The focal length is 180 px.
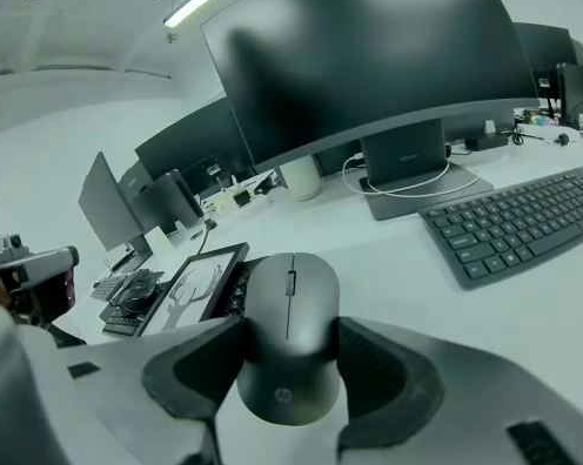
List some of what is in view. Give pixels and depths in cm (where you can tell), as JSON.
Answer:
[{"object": "large dark monitor", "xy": [366, 49]}, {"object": "dark grey mouse", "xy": [288, 332], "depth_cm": 9.9}, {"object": "black keyboard", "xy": [530, 220]}]

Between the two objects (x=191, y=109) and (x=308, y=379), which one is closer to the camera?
(x=308, y=379)

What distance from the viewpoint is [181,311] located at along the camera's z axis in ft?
0.699

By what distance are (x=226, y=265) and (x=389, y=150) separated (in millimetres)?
362

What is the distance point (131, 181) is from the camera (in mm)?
862

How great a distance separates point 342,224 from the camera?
11.58 inches

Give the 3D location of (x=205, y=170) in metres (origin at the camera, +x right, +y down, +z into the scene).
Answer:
(-0.429, -0.304, 0.797)

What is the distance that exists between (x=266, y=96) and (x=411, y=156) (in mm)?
290

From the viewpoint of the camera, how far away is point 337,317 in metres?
0.111

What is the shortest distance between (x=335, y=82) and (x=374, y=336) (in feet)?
0.960

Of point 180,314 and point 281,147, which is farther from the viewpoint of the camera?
point 281,147

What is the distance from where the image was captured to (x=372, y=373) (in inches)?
2.72

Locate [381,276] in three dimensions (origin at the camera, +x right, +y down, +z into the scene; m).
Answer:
(0.099, 0.049, 0.181)

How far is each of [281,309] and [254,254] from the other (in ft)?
0.774

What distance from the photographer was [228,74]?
22.4cm

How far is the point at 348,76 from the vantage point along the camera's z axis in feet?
0.630

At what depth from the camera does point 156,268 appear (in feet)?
1.648

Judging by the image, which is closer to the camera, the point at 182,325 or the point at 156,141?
the point at 182,325
